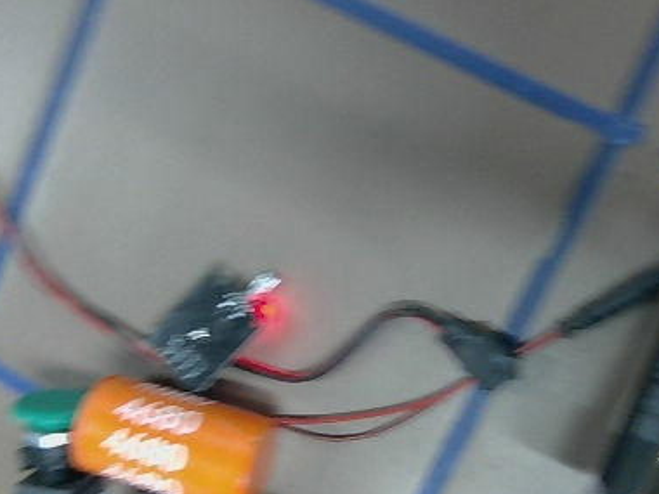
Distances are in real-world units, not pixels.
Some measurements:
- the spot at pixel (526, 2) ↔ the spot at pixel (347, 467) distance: 22.7 centimetres
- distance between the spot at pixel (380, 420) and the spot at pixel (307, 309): 6.3 centimetres
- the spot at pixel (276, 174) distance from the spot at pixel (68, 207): 10.7 centimetres
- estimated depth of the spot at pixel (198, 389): 37.9 centimetres
